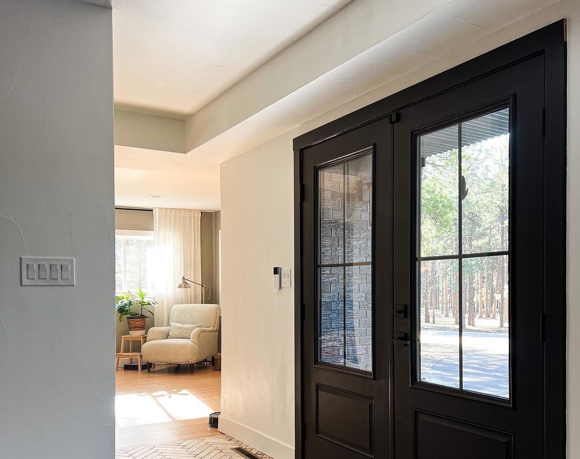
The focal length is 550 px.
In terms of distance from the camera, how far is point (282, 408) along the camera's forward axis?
358 cm

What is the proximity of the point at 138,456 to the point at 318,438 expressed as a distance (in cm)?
133

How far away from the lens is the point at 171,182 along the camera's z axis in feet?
20.9

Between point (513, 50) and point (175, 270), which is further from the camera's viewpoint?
point (175, 270)

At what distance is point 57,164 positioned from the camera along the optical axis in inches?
82.8

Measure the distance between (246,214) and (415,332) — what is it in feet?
6.29

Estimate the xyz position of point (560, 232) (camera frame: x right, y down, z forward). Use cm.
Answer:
(91, 1, 188)

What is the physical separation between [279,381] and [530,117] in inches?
92.4

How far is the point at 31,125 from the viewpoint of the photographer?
2.07 meters

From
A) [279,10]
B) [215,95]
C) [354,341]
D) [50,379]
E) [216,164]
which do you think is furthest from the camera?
[216,164]

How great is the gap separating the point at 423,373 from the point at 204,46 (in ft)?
6.29

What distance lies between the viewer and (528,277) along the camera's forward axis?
78.3 inches

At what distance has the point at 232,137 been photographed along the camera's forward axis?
147 inches

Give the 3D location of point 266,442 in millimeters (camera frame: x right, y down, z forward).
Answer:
(-158, 1433, 3729)

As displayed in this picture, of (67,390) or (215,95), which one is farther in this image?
(215,95)

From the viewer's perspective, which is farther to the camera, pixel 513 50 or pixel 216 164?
pixel 216 164

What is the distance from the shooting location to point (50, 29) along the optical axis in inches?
84.1

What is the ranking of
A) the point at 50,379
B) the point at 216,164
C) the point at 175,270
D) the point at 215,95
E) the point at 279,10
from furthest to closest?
1. the point at 175,270
2. the point at 216,164
3. the point at 215,95
4. the point at 279,10
5. the point at 50,379

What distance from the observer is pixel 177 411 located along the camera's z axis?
16.5 ft

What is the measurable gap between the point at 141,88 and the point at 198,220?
18.0 feet

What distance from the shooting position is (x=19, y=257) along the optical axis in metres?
2.02

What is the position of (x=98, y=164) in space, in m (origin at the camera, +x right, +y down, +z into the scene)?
(-0.75, -0.26, 2.17)

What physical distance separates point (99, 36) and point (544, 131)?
1.74 meters
